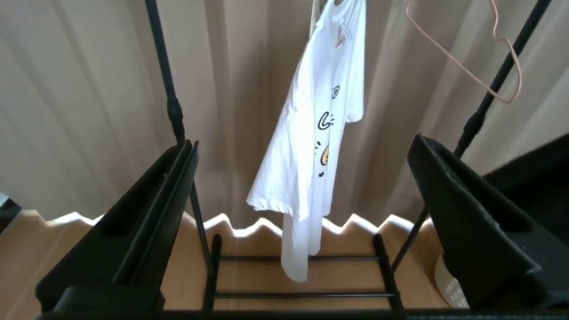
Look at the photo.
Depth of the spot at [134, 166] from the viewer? 1158 millimeters
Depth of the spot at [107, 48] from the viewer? 818 millimeters
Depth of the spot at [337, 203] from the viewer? 1321 millimeters
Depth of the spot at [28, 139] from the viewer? 1071 millimeters
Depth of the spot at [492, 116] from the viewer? 1020 millimeters
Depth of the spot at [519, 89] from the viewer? 929 millimeters
